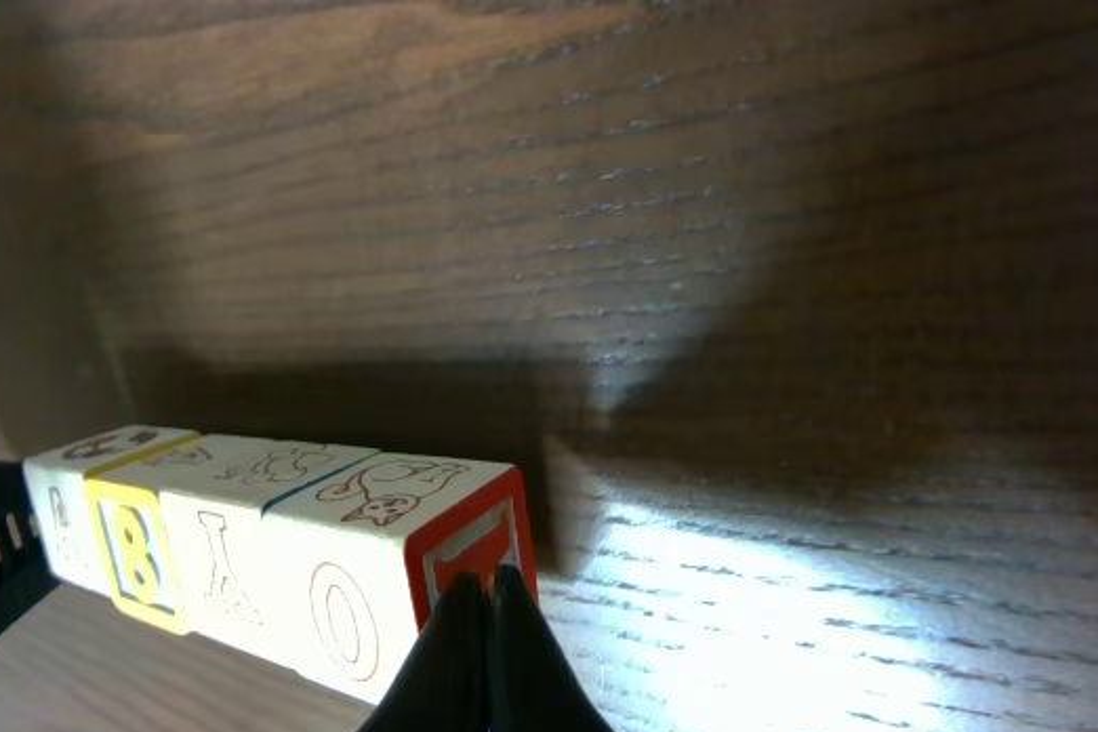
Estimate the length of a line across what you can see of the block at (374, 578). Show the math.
Physical size ≈ 4.1 cm
Edge pixels: (275, 592), (533, 556)
Size in the image = √((533 - 275)² + (592 - 556)²) = 260 px
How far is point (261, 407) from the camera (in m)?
0.15
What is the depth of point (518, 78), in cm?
10.3
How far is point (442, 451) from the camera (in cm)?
12.6
